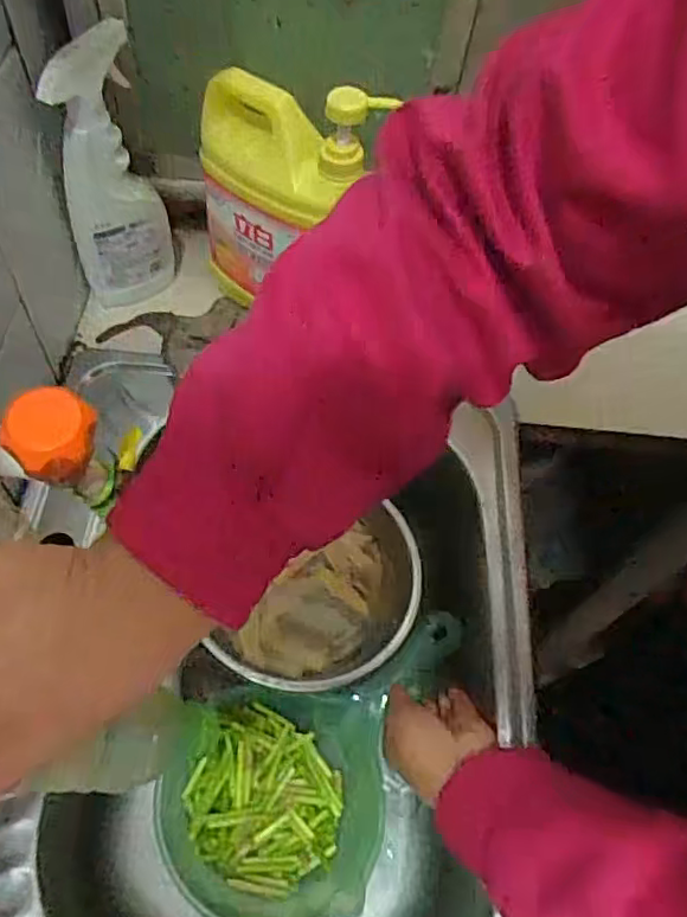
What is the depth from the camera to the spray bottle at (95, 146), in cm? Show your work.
Edge pixels: (76, 36), (137, 303)
Real size across the view ~ 24.2 cm
Size in the image = sqrt((137 - 76)**2 + (303 - 36)**2) = 274 px
Focal length ~ 700 px
Distance = focal length * real size / size in the image = 700 * 24.2 / 274 = 61.8 cm
